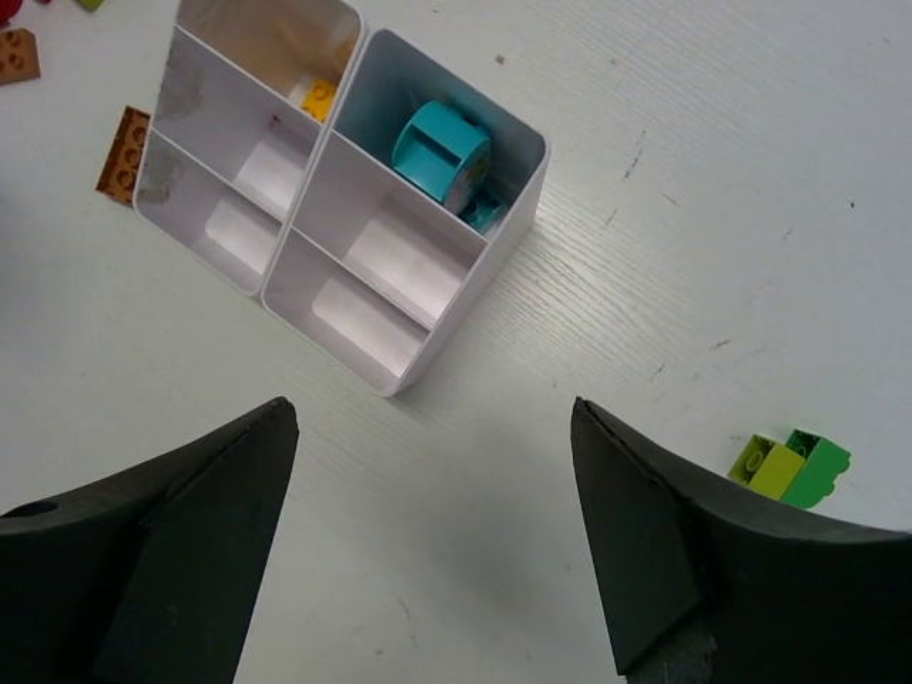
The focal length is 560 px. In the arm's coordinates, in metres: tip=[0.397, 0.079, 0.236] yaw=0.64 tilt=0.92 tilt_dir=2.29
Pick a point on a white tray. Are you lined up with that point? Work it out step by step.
White tray: pixel (311, 213)
Going straight down, the gripper lands at: (480, 385)
Offset right in the picture: about -0.087 m
Offset up in the picture: about 0.094 m
Picture right, in the arm's axes = (cos(yaw), sin(yaw)) = (cos(0.64), sin(0.64)) = (0.802, 0.597)
Picture up, in the arm's axes = (-sin(yaw), cos(yaw)) = (-0.597, 0.802)
Move = offset right * picture right + offset up * picture up = -0.087 * (0.802, 0.597) + 0.094 * (-0.597, 0.802) = (-0.126, 0.023) m
New position = tip + move = (0.397, 0.079) + (-0.126, 0.023) = (0.271, 0.102) m
Length of the move = sqrt((-0.126)^2 + 0.023^2) = 0.128 m
Lined up (within 0.02 m)? 0.128 >= 0.02, so no
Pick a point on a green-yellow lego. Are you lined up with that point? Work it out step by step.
Green-yellow lego: pixel (767, 466)
Going straight down, the gripper lands at: (480, 385)
Offset right in the picture: about 0.169 m
Offset up in the picture: about -0.043 m
Picture right, in the arm's axes = (cos(yaw), sin(yaw)) = (cos(0.64), sin(0.64)) = (0.802, 0.597)
Picture up, in the arm's axes = (-sin(yaw), cos(yaw)) = (-0.597, 0.802)
Move = offset right * picture right + offset up * picture up = 0.169 * (0.802, 0.597) + (-0.043) * (-0.597, 0.802) = (0.161, 0.066) m
New position = tip + move = (0.397, 0.079) + (0.161, 0.066) = (0.558, 0.145) m
Length of the move = sqrt(0.161^2 + 0.066^2) = 0.174 m
Lined up (within 0.02 m)? 0.174 >= 0.02, so no
